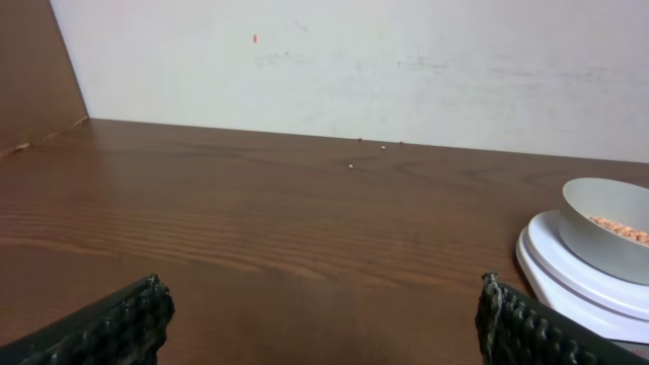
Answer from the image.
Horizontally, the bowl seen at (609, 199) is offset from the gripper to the right.
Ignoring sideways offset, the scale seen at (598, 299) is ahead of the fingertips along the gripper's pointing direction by thirteen centimetres.
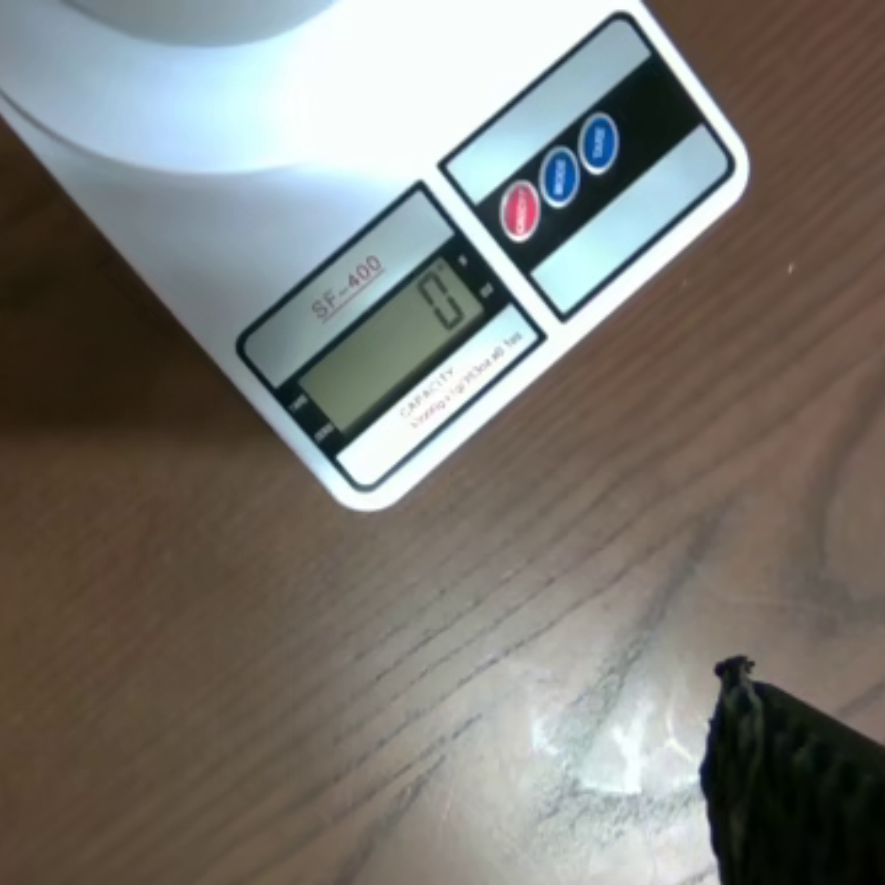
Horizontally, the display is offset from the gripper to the right.
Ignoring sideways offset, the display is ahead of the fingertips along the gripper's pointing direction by fourteen centimetres.
